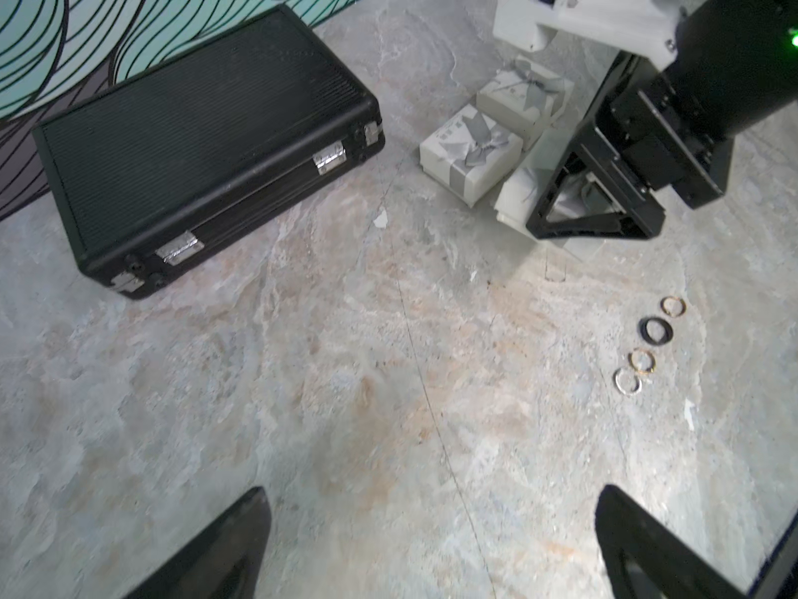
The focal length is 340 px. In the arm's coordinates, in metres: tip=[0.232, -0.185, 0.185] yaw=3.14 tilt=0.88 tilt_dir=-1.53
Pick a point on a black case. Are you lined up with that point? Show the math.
Black case: pixel (210, 142)
Where the gripper would land, going straight down: (447, 475)
Error right in the picture ≈ -0.215 m
Error up in the picture ≈ 0.271 m
Picture right, in the arm's axes = (cos(yaw), sin(yaw)) = (cos(3.14), sin(3.14)) = (-1.000, 0.002)
Picture up, in the arm's axes = (-sin(yaw), cos(yaw)) = (-0.002, -1.000)
Move = error right × picture right + error up × picture up = -0.215 × (-1.000, 0.002) + 0.271 × (-0.002, -1.000) = (0.214, -0.271) m
Goal = tip + move = (0.232, -0.185) + (0.214, -0.271) = (0.446, -0.456) m
Length of the move = √(0.214² + (-0.271)²) = 0.345 m
Lined up (within 0.02 m)? 0.345 ≥ 0.02, so no
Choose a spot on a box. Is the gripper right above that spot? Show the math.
Box: pixel (473, 150)
Where the gripper would land, going straight down: (447, 475)
Error right in the picture ≈ 0.034 m
Error up in the picture ≈ 0.268 m
Picture right, in the arm's axes = (cos(yaw), sin(yaw)) = (cos(3.14), sin(3.14)) = (-1.000, 0.002)
Picture up, in the arm's axes = (-sin(yaw), cos(yaw)) = (-0.002, -1.000)
Move = error right × picture right + error up × picture up = 0.034 × (-1.000, 0.002) + 0.268 × (-0.002, -1.000) = (-0.035, -0.268) m
Goal = tip + move = (0.232, -0.185) + (-0.035, -0.268) = (0.197, -0.453) m
Length of the move = √((-0.035)² + (-0.268)²) = 0.270 m
Lined up (within 0.02 m)? 0.270 ≥ 0.02, so no
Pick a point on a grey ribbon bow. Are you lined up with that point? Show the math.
Grey ribbon bow: pixel (543, 86)
Where the gripper would land, going straight down: (447, 475)
Error right in the picture ≈ 0.111 m
Error up in the picture ≈ 0.348 m
Picture right, in the arm's axes = (cos(yaw), sin(yaw)) = (cos(3.14), sin(3.14)) = (-1.000, 0.002)
Picture up, in the arm's axes = (-sin(yaw), cos(yaw)) = (-0.002, -1.000)
Move = error right × picture right + error up × picture up = 0.111 × (-1.000, 0.002) + 0.348 × (-0.002, -1.000) = (-0.112, -0.348) m
Goal = tip + move = (0.232, -0.185) + (-0.112, -0.348) = (0.120, -0.533) m
Length of the move = √((-0.112)² + (-0.348)²) = 0.366 m
Lined up (within 0.02 m)? 0.366 ≥ 0.02, so no
